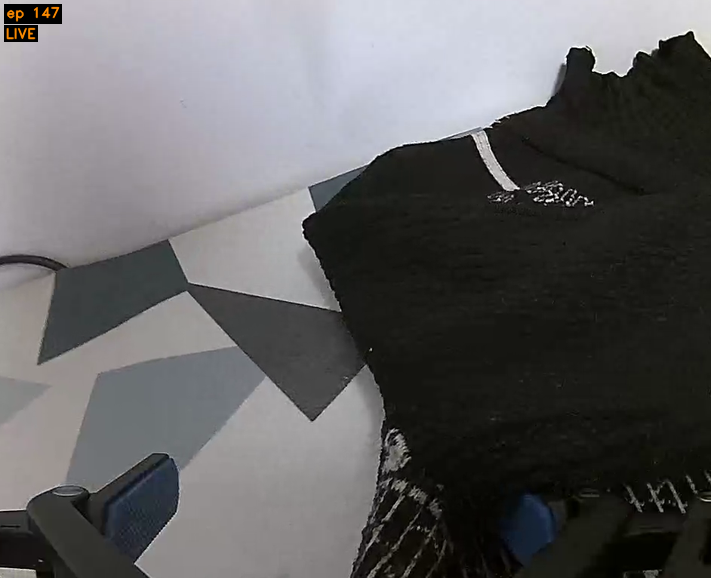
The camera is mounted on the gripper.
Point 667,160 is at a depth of 24 centimeters.
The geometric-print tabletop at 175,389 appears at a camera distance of 25 centimeters.
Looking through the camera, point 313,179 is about 37 centimeters away.
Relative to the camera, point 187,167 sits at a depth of 35 centimeters.
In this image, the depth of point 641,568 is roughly 8 centimeters.
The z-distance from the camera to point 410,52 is 33 centimeters.
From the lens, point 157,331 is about 29 centimeters away.
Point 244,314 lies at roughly 27 centimeters from the camera.
